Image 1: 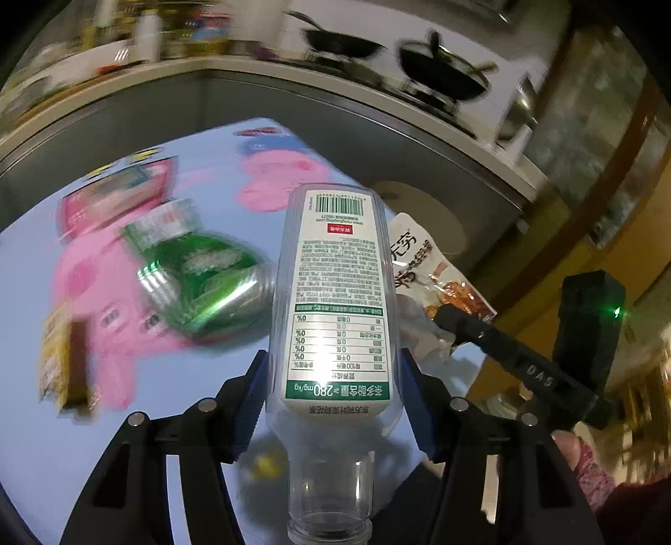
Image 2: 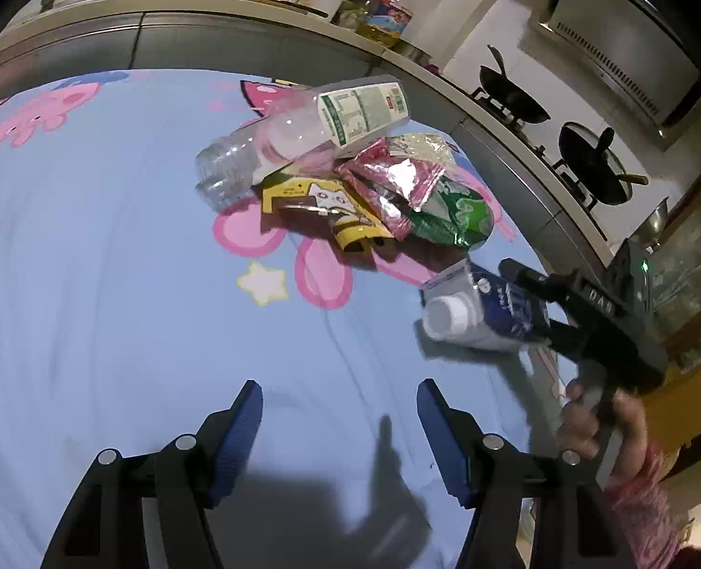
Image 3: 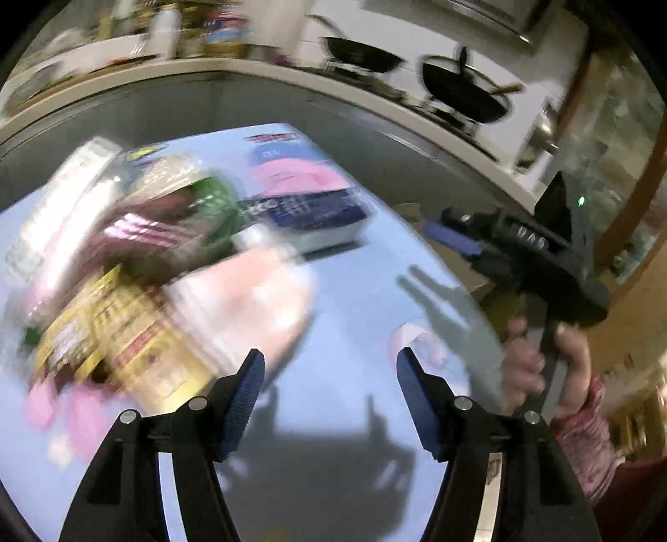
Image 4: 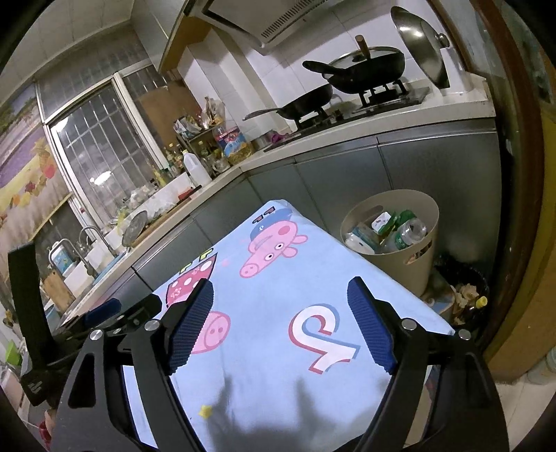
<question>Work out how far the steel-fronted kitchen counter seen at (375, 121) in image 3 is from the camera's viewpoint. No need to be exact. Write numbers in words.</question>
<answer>Five hundred forty-six millimetres</answer>
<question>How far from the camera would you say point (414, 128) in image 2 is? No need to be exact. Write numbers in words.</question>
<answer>Four hundred sixty-two millimetres</answer>
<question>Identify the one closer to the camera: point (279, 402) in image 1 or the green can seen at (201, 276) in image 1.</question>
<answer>Point (279, 402) in image 1</answer>
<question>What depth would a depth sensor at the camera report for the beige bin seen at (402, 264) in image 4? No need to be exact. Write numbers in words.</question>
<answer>Three hundred twenty-two millimetres</answer>
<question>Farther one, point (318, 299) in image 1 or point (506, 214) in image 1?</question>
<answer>Point (506, 214) in image 1</answer>
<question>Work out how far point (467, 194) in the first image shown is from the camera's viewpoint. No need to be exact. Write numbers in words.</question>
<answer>Five hundred ninety-six millimetres</answer>
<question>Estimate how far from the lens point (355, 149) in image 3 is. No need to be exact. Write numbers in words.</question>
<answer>Six hundred fourteen millimetres</answer>
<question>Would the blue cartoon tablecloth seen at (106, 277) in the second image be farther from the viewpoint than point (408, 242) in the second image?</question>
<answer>Nope</answer>
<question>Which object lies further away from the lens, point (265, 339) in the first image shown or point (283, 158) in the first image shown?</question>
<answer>Point (283, 158) in the first image shown</answer>
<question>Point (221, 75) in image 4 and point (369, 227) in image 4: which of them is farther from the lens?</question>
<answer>Point (221, 75) in image 4</answer>
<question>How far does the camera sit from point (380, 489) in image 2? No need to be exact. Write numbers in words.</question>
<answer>One hundred twenty millimetres</answer>
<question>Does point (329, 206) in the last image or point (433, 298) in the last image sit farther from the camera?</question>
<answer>Point (329, 206) in the last image</answer>
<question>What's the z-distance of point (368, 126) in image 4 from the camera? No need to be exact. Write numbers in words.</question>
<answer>Five hundred eleven millimetres</answer>
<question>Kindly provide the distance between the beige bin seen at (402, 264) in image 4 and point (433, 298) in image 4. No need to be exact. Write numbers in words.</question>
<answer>Two hundred thirteen millimetres</answer>
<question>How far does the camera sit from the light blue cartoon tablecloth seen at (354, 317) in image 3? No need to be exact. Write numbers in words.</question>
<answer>Two hundred twenty-seven millimetres</answer>
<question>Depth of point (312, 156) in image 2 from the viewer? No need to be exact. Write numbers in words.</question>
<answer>One hundred ninety-two millimetres</answer>
